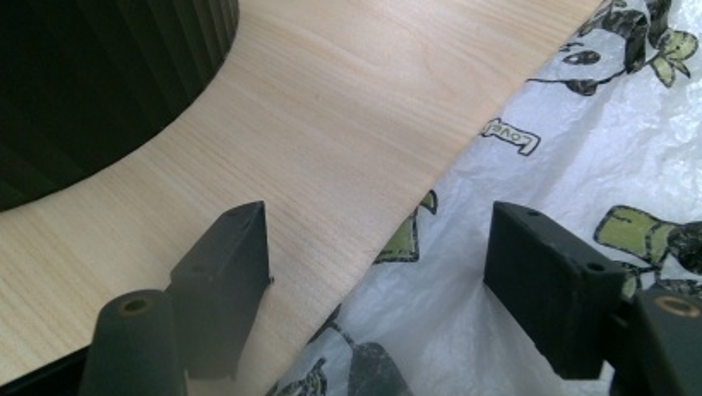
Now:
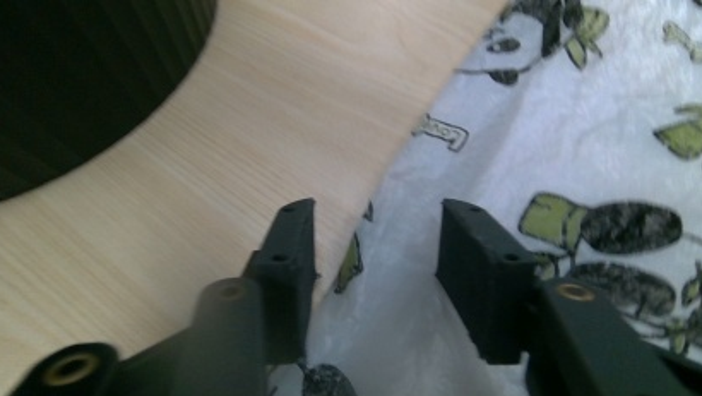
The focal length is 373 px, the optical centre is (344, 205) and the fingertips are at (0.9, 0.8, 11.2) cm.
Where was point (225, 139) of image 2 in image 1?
[238, 159]
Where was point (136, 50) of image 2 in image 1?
[153, 62]
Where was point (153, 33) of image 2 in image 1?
[172, 46]
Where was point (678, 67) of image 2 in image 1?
out of view
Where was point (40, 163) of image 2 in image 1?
[41, 177]
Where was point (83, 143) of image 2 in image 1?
[89, 157]
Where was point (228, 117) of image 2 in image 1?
[243, 135]
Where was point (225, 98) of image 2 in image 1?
[241, 116]
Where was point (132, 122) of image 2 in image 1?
[143, 137]
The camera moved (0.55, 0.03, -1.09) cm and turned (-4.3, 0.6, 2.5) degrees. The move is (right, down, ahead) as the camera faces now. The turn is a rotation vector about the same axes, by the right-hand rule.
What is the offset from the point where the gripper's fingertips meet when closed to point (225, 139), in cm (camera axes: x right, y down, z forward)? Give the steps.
Same point in image 1: (238, 159)
Lens distortion: small
Corrected for the turn = (238, 159) rotated by (4.3, -0.6, -2.5) degrees = (230, 135)
Parallax in x = 230 - 225 = 5 px, too small to triangulate
Depth ≈ 14.2 cm
Right of the camera = (x - centre x) * depth / focal length = (225 - 344) * 14.2 / 373 = -4.5 cm
Down from the camera = (y - centre y) * depth / focal length = (139 - 205) * 14.2 / 373 = -2.5 cm
Offset = (right, down, depth) - fingertips = (-4.5, -2.5, 14.2) - (0.9, 0.8, 11.2) = (-5.4, -3.3, 3.0) cm
If I closed now, would that point be between the fingertips? no
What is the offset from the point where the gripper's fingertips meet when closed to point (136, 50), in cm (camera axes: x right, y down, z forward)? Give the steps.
Same point in image 1: (153, 62)
Lens distortion: small
Corrected for the turn = (153, 62) rotated by (4.3, -0.6, -2.5) degrees = (135, 37)
Parallax in y = 37 - 50 = -13 px
Pixels from centre = 37 - 205 = -168 px
Depth = (focal length * move down - pixels from centre * move ahead) / parallax = (373 * 0.03 - (-168) * (-1.09)) / (-13) = (11.19 - 183.12) / (-13) = -171.93 / (-13) = 13.2 cm
Right of the camera ≈ -7.5 cm
Down from the camera ≈ -5.6 cm
Offset = (right, down, depth) - fingertips = (-7.5, -5.6, 13.2) - (0.9, 0.8, 11.2) = (-8.4, -6.4, 2.0) cm
If I closed now, would that point be between the fingertips? no
